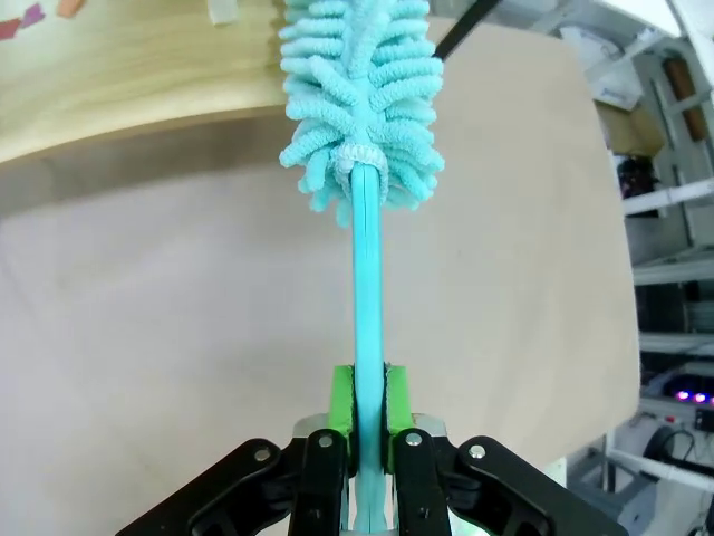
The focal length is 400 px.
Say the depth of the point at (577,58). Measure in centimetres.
approx. 52.3 centimeters
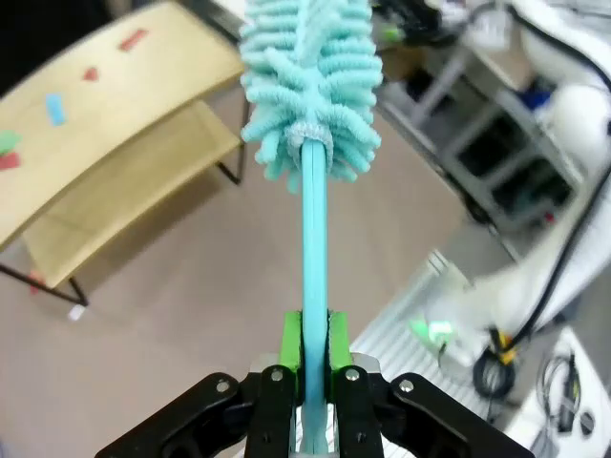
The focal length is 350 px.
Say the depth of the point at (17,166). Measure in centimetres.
approx. 28.7 centimeters
